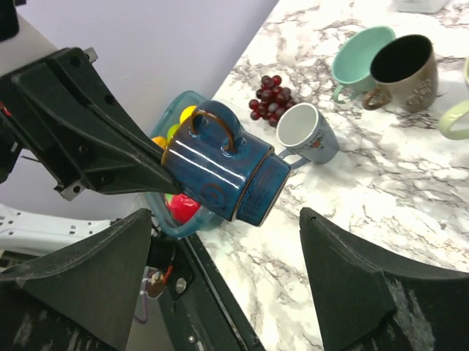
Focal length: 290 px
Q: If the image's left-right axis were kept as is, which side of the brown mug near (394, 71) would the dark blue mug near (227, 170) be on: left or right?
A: left
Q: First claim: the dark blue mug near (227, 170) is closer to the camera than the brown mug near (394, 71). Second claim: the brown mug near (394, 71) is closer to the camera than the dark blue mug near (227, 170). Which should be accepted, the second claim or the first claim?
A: the first claim
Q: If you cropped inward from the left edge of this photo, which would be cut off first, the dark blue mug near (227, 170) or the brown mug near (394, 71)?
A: the dark blue mug
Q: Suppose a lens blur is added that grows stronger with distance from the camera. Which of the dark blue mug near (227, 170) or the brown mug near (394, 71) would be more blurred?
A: the brown mug
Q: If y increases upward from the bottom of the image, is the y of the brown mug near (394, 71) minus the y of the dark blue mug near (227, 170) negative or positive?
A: positive
